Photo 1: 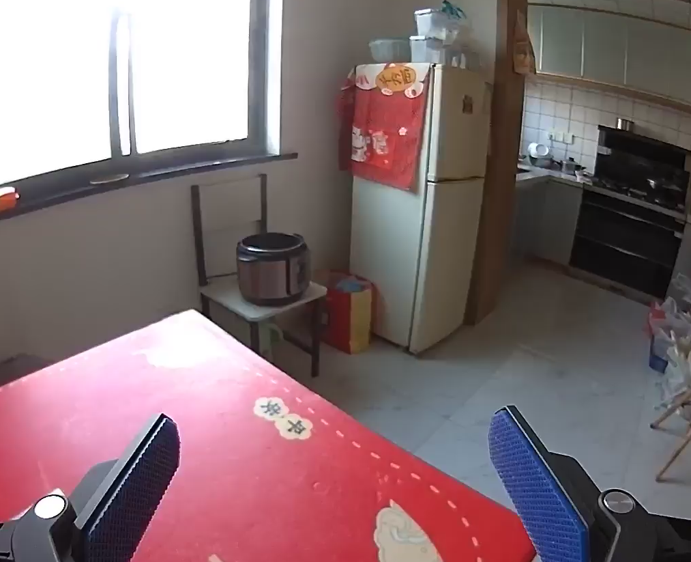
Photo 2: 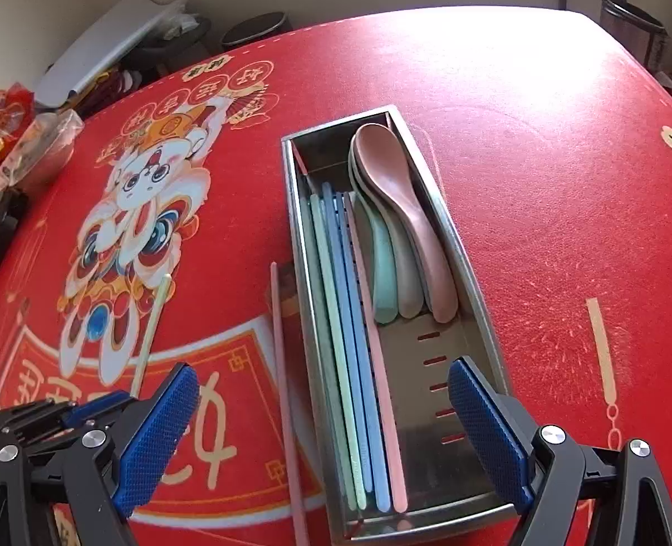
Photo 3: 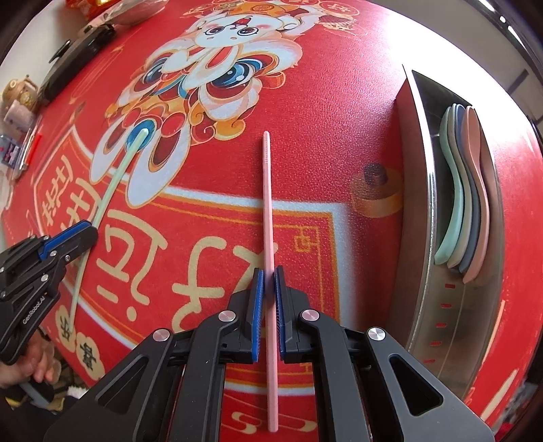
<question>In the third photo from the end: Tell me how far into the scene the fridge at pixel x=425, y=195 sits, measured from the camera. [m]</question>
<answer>1.74 metres.</answer>
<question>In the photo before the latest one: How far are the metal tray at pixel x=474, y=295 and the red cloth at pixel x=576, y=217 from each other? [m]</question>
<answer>0.13 metres.</answer>
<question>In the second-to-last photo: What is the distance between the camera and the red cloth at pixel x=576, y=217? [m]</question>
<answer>0.21 metres.</answer>
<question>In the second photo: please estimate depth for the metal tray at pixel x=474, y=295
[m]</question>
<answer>0.17 metres.</answer>
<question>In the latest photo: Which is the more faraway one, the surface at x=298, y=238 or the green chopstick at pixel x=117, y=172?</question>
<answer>The green chopstick at pixel x=117, y=172.</answer>
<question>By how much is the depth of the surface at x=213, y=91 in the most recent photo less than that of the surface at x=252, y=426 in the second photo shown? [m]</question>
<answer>0.04 metres.</answer>
